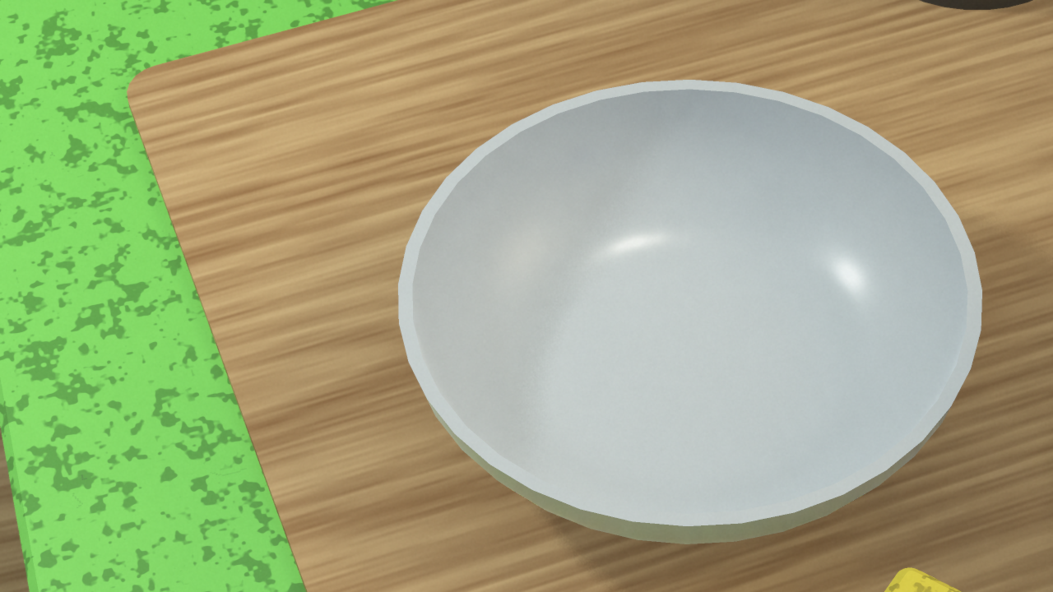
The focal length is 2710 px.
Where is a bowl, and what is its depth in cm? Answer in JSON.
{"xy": [689, 309], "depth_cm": 59.8}
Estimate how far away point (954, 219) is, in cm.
57.6
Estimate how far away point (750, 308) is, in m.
0.598
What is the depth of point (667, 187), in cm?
61.1
